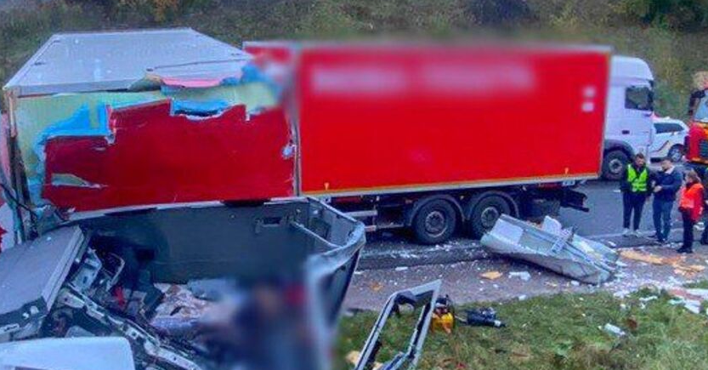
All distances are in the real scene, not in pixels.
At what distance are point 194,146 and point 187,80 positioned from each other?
34cm

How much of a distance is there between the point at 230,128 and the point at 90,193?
4.22ft

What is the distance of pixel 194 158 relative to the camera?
432cm

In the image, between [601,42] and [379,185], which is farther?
[379,185]

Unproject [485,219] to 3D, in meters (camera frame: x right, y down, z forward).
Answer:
(1.66, 0.46, 11.47)

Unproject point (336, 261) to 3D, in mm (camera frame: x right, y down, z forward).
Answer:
(-30, 117, 1320)

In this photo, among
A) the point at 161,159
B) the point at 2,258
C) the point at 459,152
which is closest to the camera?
the point at 459,152

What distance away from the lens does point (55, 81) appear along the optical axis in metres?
8.52

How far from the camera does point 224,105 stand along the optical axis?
8.59 ft

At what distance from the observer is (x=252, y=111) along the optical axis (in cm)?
106

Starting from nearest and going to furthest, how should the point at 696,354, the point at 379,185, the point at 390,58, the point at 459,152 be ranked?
the point at 390,58, the point at 459,152, the point at 379,185, the point at 696,354

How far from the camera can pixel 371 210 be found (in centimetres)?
631

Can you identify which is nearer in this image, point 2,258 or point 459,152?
point 459,152

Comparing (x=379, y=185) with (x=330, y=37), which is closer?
(x=330, y=37)

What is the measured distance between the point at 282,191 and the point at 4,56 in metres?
9.10

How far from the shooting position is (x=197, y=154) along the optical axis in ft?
13.6

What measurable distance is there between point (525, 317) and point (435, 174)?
25.1 ft

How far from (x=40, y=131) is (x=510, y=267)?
18.1 feet

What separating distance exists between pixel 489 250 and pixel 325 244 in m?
9.09

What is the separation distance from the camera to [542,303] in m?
8.71

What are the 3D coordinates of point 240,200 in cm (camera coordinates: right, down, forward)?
(-42, 6, 313)

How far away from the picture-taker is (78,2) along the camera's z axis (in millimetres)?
4993

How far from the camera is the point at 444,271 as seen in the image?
10.1 metres
